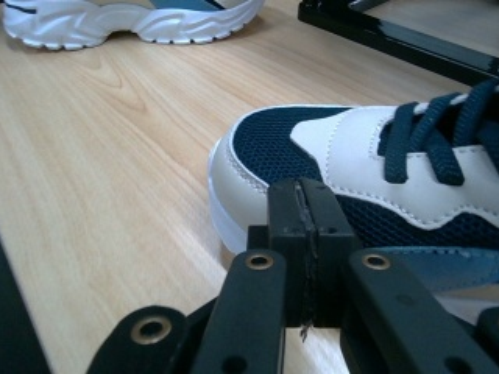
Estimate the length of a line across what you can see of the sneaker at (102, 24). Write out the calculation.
Physical span ~ 19.5 cm
Opposite edges: (5, 24), (242, 24)
Apparent span = 242 - 5 = 237 px
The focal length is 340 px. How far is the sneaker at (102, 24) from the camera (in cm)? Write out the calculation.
Distance = focal length * physical span / apparent span = 340 * 19.5 / 237 = 28.0 cm
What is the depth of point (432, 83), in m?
0.242
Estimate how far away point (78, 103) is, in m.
0.233
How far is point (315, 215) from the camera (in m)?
0.083
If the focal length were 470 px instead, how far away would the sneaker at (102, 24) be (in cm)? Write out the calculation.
Distance = focal length * physical span / apparent span = 470 * 19.5 / 237 = 38.7 cm
